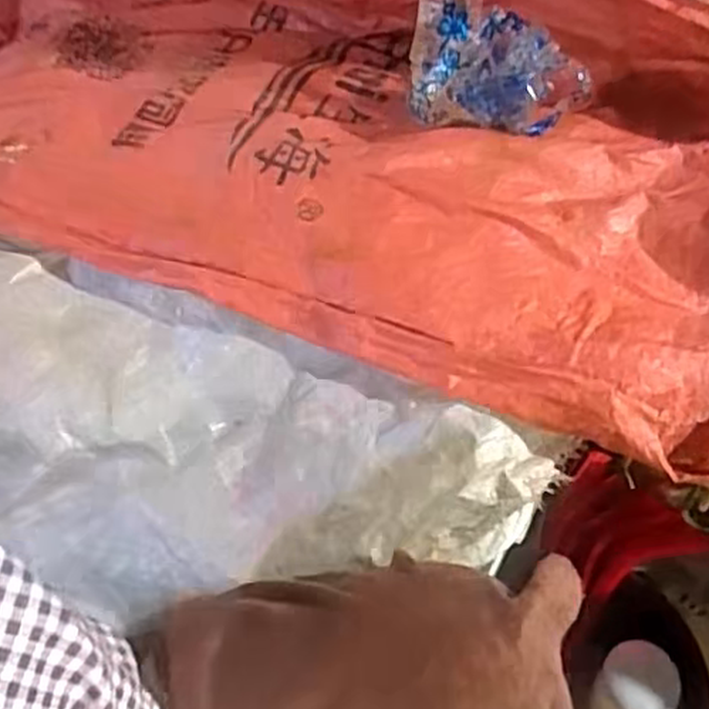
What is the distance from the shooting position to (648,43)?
0.732 meters

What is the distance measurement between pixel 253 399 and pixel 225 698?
0.249 meters

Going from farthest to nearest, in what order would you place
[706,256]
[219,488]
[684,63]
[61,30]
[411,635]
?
[61,30] → [684,63] → [706,256] → [219,488] → [411,635]

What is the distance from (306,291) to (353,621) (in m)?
0.271

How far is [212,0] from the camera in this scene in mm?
813

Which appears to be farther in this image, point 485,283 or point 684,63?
point 684,63

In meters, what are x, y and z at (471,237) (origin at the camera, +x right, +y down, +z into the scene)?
(0.095, -0.095, 0.639)

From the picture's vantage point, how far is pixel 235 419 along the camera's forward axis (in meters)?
0.632

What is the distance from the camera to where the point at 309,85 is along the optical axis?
74.2cm

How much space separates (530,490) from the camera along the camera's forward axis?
0.553 meters

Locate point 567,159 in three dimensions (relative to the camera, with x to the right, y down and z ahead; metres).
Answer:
(0.190, -0.174, 0.689)

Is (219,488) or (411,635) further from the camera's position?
(219,488)

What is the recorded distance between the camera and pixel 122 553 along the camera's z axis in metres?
0.603

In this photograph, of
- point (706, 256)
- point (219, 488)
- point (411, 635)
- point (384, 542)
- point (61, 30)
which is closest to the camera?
point (411, 635)

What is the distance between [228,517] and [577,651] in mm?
455

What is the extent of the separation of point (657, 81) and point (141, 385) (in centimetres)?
58.5

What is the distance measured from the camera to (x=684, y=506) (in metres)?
0.672

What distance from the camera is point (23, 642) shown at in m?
0.315

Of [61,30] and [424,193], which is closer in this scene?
[424,193]

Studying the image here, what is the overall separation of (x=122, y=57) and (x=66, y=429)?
407mm

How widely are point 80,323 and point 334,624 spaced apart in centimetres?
35.0

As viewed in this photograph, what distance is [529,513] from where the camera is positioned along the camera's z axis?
579mm

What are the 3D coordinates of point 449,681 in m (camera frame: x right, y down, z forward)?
(0.047, 0.157, 0.409)
